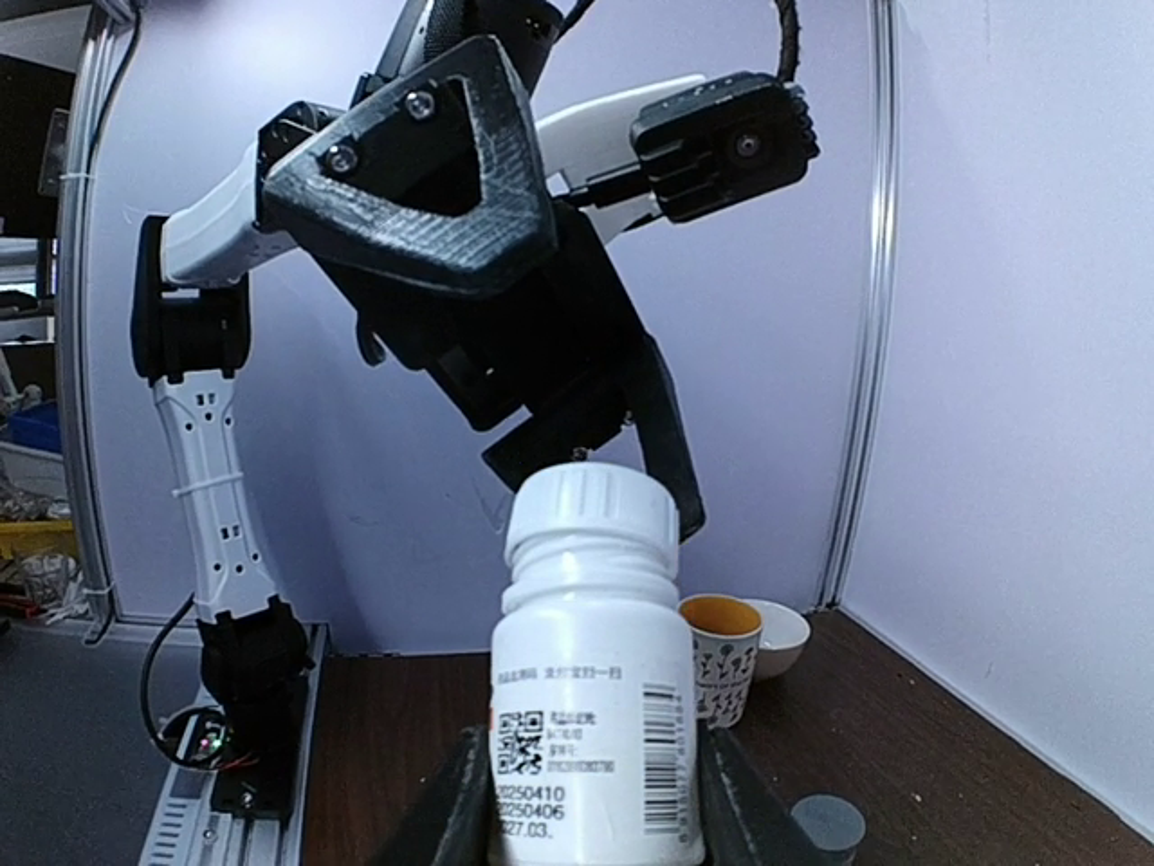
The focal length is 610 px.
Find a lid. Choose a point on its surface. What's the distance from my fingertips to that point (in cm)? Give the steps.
Where the fingertips would meet: at (595, 756), depth ≈ 9.2 cm
Lid: at (570, 497), depth ≈ 9.5 cm
Forward = object depth - fingertip depth = 9.5 - 9.2 = 0.3 cm
Right of the fingertips ≈ -0.4 cm
Down from the fingertips ≈ -4.4 cm
Distance = √(forward² + right² + down²) = √(0.3² + (-0.4)² + (-4.4)²) = 4.4 cm
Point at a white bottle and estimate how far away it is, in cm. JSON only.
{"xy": [595, 713], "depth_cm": 7.5}
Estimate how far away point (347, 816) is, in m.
0.40
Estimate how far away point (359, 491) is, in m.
0.66
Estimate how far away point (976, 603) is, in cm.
61.9
